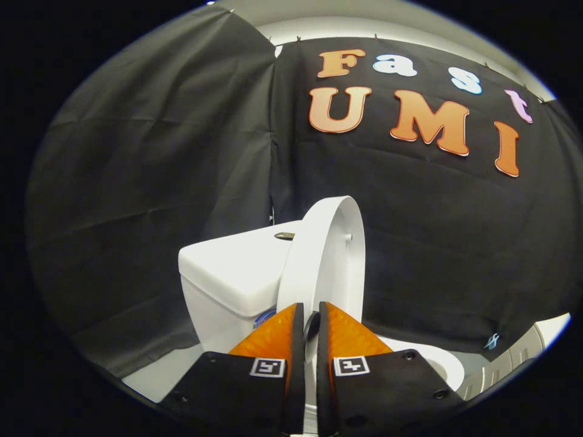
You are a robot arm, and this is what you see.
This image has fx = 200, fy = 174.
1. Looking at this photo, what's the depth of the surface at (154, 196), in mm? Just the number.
761
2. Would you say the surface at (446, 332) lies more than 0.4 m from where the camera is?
yes
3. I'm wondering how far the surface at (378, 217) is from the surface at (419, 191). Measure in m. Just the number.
0.304
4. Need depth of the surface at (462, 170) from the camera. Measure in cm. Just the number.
70.7
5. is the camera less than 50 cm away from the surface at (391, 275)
no
